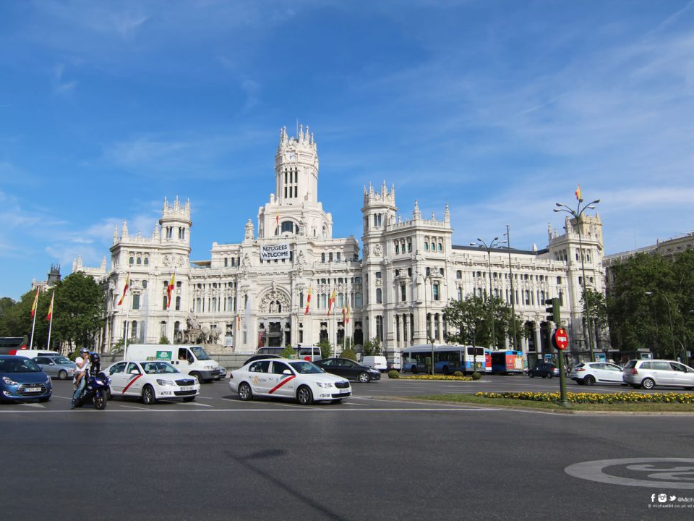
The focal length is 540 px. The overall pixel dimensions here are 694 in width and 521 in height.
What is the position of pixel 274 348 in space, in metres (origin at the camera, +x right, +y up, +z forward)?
(-7.64, -9.25, 56.92)

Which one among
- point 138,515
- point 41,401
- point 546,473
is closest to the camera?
point 138,515

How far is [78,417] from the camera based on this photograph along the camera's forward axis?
1663 cm

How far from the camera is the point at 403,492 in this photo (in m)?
7.97

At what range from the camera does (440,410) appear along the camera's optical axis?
63.9ft

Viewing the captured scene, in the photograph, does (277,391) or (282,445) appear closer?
(282,445)

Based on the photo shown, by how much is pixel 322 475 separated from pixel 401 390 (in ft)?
72.9

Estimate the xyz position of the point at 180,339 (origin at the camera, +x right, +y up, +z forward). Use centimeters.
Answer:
(-2177, -1037, 7064)

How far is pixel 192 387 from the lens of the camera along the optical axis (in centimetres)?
2171

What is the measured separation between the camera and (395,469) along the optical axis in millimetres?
9453

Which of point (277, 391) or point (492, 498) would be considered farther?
point (277, 391)

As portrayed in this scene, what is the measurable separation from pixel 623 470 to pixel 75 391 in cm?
1782

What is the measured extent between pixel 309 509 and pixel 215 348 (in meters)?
58.0

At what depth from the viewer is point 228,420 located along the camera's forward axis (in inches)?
633

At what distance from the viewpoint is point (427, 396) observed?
956 inches

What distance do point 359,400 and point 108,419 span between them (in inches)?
425

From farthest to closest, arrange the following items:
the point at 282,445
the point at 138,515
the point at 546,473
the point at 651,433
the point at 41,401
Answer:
the point at 41,401 > the point at 651,433 > the point at 282,445 > the point at 546,473 > the point at 138,515

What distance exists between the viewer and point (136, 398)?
2348 centimetres

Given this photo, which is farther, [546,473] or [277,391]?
[277,391]

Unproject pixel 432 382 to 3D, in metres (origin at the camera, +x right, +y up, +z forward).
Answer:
(6.45, -9.21, 41.01)

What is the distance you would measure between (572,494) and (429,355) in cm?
5458

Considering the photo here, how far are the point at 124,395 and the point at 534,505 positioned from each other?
63.5 ft

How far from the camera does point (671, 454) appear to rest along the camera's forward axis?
36.2 feet
